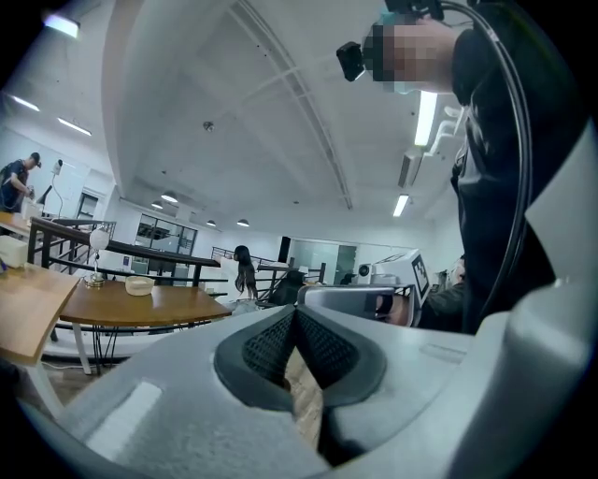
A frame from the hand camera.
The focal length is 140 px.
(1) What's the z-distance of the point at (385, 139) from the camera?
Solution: It's roughly 2.0 meters from the lens.
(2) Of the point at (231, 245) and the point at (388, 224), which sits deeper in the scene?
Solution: I think the point at (231, 245).
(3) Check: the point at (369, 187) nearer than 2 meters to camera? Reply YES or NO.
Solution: NO
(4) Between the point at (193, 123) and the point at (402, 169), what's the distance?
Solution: Around 4.3 meters.
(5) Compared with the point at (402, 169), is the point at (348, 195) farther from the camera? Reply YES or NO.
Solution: YES
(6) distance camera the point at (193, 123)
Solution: Looks like 2.2 meters.
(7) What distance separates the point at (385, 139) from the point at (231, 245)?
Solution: Best guess: 7.7 meters.
